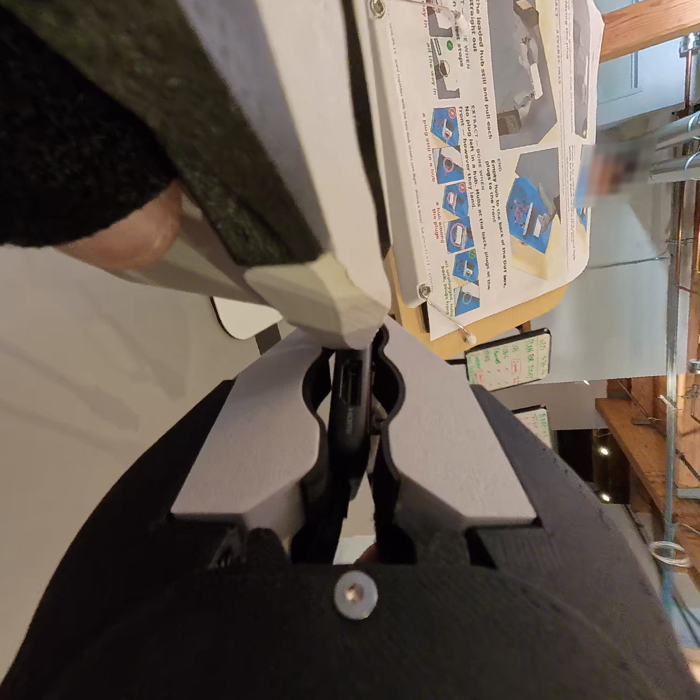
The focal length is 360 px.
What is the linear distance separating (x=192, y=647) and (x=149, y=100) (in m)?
0.060

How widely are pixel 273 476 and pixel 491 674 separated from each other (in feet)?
0.145

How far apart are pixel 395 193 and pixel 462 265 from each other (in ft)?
0.308

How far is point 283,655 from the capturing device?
0.044 metres

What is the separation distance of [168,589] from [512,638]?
46 millimetres

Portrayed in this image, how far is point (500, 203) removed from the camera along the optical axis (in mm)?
330

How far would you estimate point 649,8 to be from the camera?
1.783 m

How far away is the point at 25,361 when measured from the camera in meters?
0.186

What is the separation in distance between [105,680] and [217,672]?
0.013 metres

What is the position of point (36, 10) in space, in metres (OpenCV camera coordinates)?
(-0.020, -0.022, 0.023)

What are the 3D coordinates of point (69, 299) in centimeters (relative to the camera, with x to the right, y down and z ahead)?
(-16.0, -2.9, 20.8)

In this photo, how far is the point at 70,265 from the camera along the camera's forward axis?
0.211 meters

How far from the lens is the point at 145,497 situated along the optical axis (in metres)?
0.067

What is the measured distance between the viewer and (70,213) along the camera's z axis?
0.136ft

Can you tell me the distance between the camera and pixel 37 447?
0.187 m

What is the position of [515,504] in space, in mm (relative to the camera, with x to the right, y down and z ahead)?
(30, 28, 66)

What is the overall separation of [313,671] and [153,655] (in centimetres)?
2.0

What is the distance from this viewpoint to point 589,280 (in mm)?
3979
